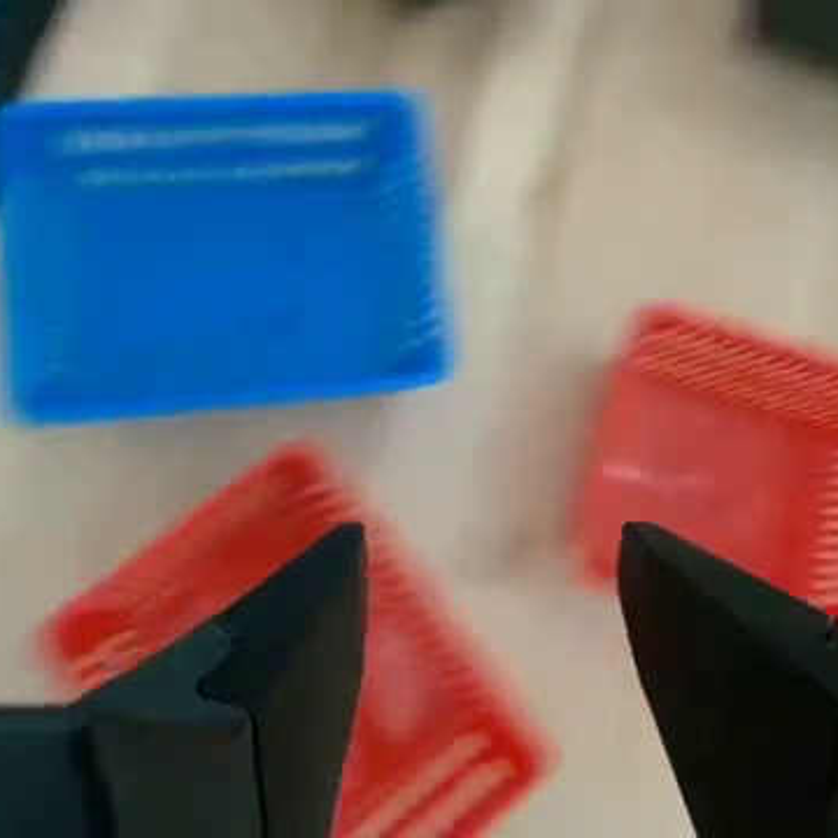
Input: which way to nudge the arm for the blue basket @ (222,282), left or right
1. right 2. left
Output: 2.
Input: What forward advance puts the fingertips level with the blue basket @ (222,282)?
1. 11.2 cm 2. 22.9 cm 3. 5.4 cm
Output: 2.
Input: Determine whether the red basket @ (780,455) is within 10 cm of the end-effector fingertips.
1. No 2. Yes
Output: 1.
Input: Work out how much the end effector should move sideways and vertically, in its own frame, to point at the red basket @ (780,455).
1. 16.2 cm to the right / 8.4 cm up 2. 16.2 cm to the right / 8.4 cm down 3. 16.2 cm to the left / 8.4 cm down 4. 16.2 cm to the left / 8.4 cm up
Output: 2.
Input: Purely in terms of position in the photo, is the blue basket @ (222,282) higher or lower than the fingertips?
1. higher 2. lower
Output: 1.
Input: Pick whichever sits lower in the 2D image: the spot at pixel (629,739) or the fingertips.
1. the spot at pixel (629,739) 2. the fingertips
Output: 1.
